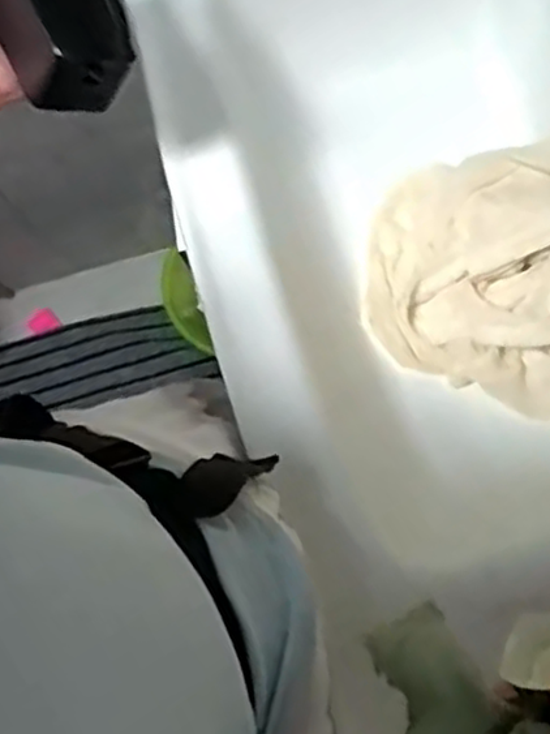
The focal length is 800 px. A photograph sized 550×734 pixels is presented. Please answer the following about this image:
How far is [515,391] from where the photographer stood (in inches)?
28.72

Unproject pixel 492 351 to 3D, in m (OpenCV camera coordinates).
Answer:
(0.201, -0.014, 0.712)

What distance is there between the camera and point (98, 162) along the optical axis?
3.871 ft

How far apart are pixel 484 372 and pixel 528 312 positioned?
72mm

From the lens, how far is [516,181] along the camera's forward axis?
67.7cm

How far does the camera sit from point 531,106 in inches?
29.53

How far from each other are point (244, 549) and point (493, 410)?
365 mm

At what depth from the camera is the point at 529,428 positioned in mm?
715

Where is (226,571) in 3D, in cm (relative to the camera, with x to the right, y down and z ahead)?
(-2.2, 10.7, 43.0)

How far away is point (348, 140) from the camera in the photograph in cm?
78.4

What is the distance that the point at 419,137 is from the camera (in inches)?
30.60

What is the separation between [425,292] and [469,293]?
0.04 m

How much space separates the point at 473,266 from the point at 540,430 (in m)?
0.17

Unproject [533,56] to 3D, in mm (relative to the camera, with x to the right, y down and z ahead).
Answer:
(249, -297, 738)

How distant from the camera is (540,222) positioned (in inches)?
25.34

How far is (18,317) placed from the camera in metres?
1.56

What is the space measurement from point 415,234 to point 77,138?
1.782 ft
